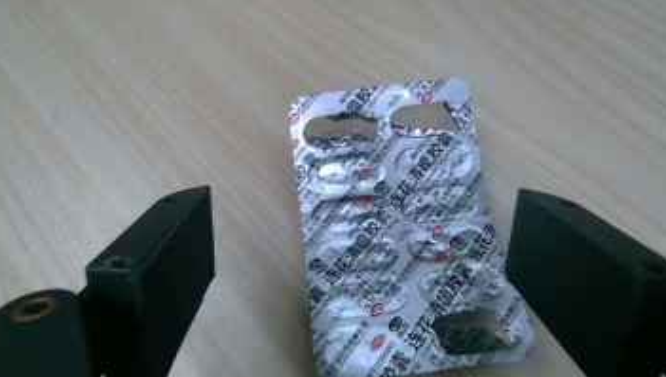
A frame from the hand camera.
Q: Measure how far the spot at (665, 161) and the foil blister pack at (403, 228) are from each other.
1) 15 cm 2) 23 cm 3) 9 cm
A: 3)
Q: Which is nearer to the camera, would you say: the foil blister pack at (403, 228) or the spot at (486, 65)?
1) the spot at (486, 65) 2) the foil blister pack at (403, 228)
A: 2)
Q: Depth of the spot at (665, 161) from the viewer?
1) 9 cm 2) 14 cm
A: 2)
Q: How far is the spot at (357, 213) from me, looking through this camera?
1) 12 cm 2) 9 cm
A: 1)
Q: Give the 3D distance separating the spot at (564, 374) and the spot at (486, 65).
1) 23 cm 2) 11 cm
A: 2)
Q: Would you say the spot at (564, 374) is behind the spot at (190, 275), depth-wise, from the camera's view?
1) No 2) Yes
A: 2)
Q: Please identify which of the spot at (522, 309) and the spot at (585, 150) is nearest the camera.
1) the spot at (522, 309) 2) the spot at (585, 150)
A: 1)
